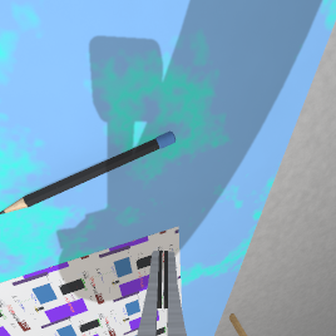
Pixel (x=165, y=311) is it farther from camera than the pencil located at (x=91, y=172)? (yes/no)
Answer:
yes
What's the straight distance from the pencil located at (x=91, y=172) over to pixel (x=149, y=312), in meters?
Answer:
Roughly 0.109 meters.
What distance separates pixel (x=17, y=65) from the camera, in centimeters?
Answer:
I'd say 14.2 centimeters.
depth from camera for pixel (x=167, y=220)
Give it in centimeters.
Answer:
Roughly 23.4 centimeters.
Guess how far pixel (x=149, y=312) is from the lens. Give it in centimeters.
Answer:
About 8.7 centimeters.
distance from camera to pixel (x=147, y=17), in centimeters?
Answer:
It's about 15.4 centimeters away.
